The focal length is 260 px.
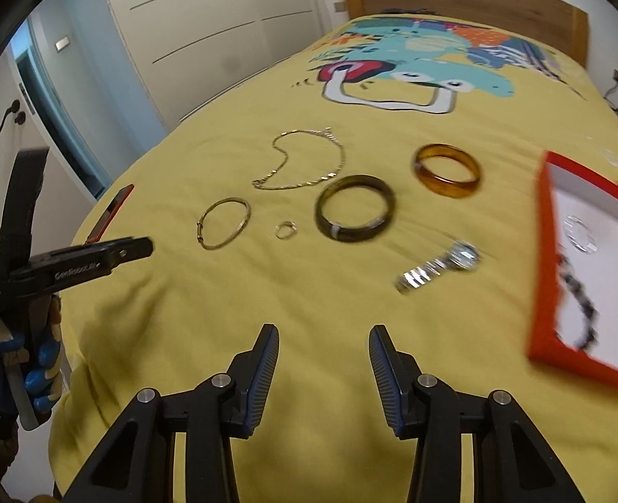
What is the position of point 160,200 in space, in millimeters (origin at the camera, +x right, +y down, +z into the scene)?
(-236, -83, 356)

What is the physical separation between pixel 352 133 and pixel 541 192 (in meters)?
0.235

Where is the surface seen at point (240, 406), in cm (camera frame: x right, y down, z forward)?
(-2.1, 4.5, 6.4)

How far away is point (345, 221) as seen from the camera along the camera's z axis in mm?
225

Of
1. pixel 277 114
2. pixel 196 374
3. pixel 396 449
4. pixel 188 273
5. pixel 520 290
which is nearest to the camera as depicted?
pixel 396 449

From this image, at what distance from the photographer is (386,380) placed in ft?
0.261

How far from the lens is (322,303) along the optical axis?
0.189 m

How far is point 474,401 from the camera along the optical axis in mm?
60

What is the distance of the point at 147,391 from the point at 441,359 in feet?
0.523

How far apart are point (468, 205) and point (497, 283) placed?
0.260 ft

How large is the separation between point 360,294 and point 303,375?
7.1cm

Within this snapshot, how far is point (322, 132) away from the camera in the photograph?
323 millimetres

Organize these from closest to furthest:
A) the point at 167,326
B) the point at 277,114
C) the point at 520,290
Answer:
the point at 520,290 → the point at 167,326 → the point at 277,114

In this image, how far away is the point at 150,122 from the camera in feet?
2.748

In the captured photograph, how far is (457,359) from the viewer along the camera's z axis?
0.135m

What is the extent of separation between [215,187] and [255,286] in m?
0.170

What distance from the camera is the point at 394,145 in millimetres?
270

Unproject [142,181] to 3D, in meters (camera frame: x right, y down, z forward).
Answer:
(-0.363, -0.155, 0.462)

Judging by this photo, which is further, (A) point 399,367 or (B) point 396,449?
(B) point 396,449

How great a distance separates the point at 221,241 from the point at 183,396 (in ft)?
0.668

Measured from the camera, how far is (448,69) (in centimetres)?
42.4

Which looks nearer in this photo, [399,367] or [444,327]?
[399,367]
